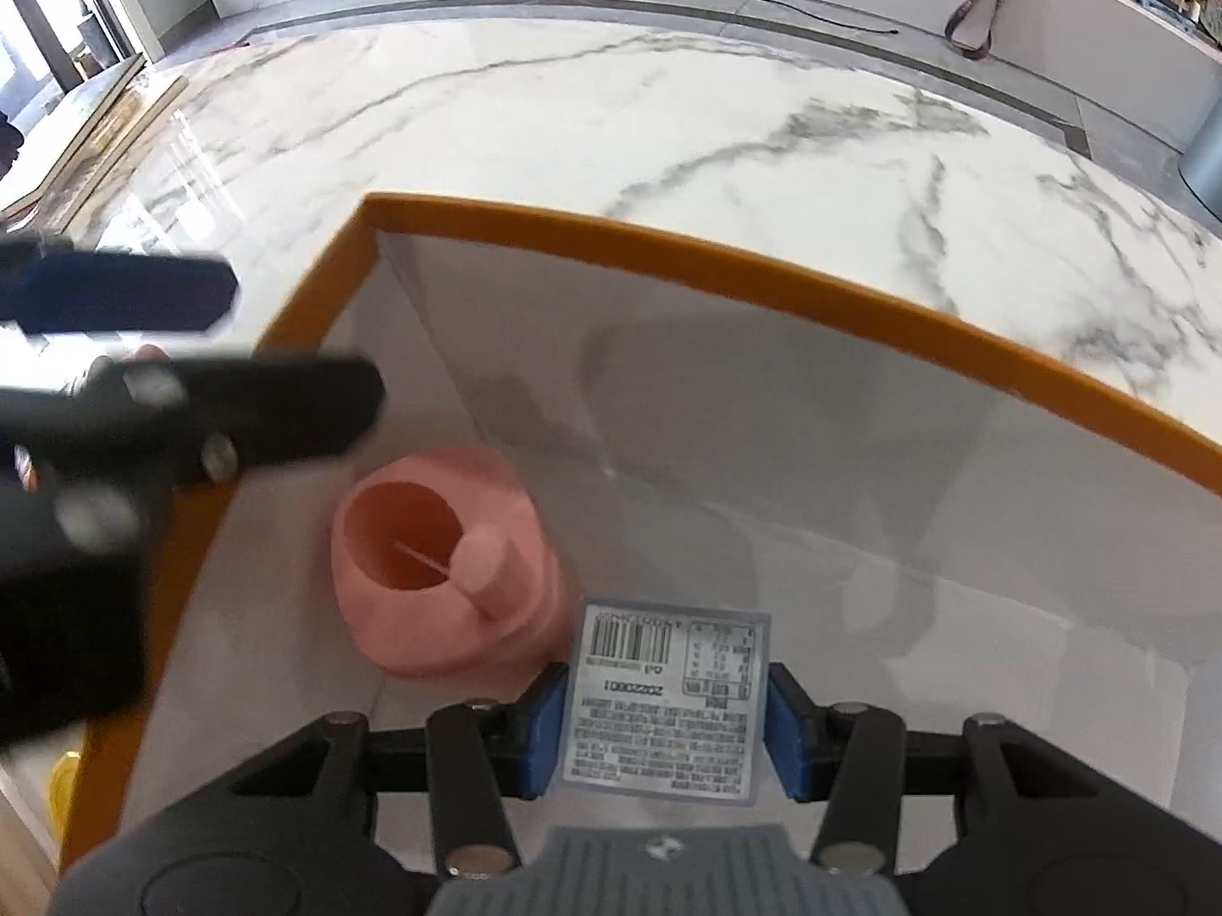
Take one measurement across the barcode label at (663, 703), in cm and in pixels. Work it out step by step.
True size: about 4.0 cm
Edge pixels: (655, 797), (673, 606)
Apparent size = sqrt((673 - 655)^2 + (797 - 606)^2) = 192 px
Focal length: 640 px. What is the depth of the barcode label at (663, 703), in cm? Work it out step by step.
Distance = focal length * true size / apparent size = 640 * 4.0 / 192 = 13.3 cm
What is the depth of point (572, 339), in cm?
14.1
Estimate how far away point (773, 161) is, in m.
0.278
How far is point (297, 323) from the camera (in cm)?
11.0
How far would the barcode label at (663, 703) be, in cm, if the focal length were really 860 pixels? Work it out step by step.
Distance = focal length * true size / apparent size = 860 * 4.0 / 192 = 17.9 cm
